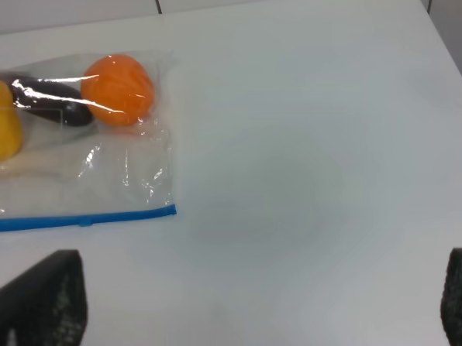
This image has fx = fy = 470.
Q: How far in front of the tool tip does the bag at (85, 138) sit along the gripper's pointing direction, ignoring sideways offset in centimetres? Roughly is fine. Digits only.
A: 38
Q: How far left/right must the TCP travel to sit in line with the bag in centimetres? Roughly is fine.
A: 18 left
